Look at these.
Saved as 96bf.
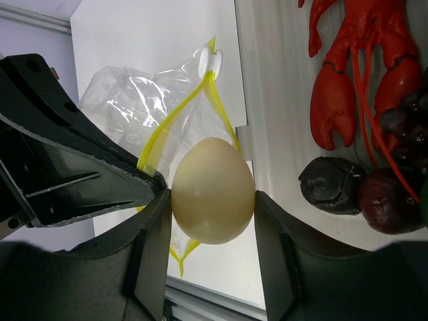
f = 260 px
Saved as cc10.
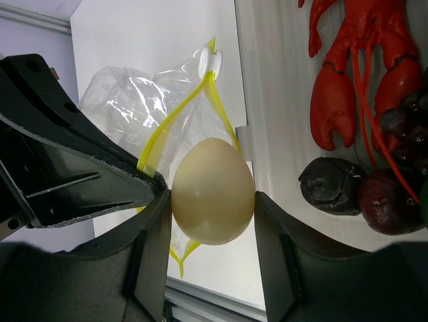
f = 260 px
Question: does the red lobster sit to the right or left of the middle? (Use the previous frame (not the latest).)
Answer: right

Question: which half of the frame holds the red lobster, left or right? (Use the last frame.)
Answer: right

